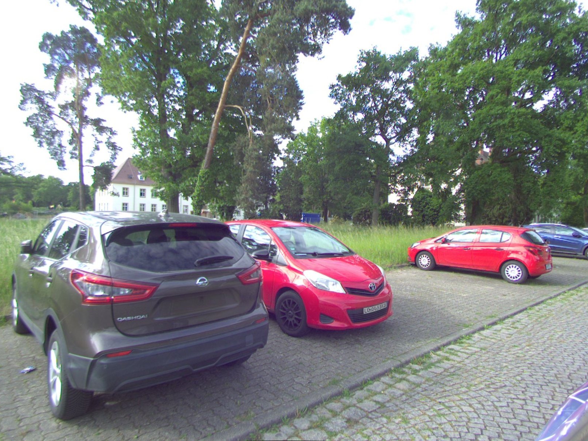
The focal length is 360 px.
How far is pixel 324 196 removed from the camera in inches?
2176

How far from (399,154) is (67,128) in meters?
36.1

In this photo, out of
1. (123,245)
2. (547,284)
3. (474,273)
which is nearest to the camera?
(123,245)

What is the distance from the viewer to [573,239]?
56.4ft

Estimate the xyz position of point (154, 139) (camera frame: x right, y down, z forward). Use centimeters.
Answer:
(-1096, -614, 2848)

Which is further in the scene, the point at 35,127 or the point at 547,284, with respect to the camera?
the point at 35,127

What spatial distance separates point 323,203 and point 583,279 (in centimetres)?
4922

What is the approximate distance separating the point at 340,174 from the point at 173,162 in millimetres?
15752

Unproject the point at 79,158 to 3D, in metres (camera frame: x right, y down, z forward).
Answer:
(-23.24, -6.43, 39.12)

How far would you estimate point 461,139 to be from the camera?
3797cm

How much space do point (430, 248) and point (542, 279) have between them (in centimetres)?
300

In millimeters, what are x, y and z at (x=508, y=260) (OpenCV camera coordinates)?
(5855, 1057, 10086)

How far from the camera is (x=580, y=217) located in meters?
69.7

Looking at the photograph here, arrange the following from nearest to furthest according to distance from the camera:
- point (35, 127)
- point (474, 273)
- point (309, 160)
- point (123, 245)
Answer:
point (123, 245), point (474, 273), point (35, 127), point (309, 160)

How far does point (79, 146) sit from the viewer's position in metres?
39.2

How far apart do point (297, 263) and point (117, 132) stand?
4210 cm

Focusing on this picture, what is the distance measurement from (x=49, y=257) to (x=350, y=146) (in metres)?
31.8

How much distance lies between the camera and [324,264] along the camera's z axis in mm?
4945

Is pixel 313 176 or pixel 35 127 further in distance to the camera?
pixel 313 176

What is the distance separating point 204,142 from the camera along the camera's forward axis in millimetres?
27962

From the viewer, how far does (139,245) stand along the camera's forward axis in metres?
3.20

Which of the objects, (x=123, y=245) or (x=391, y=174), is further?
(x=391, y=174)

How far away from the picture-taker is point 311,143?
55.8 metres
